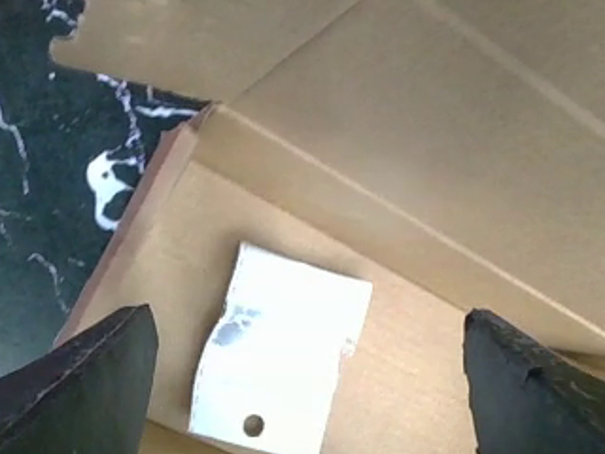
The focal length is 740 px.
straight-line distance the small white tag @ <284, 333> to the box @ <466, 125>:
12.3 cm
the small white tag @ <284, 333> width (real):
4.7 cm
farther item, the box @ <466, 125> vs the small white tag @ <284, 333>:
The small white tag
